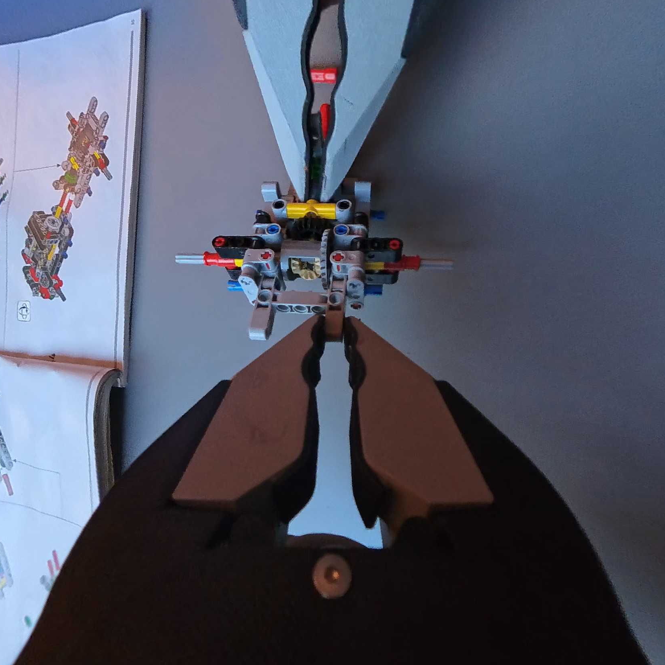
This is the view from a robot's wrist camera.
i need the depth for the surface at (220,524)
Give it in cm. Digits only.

5.9

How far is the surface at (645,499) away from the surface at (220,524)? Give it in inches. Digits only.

7.8

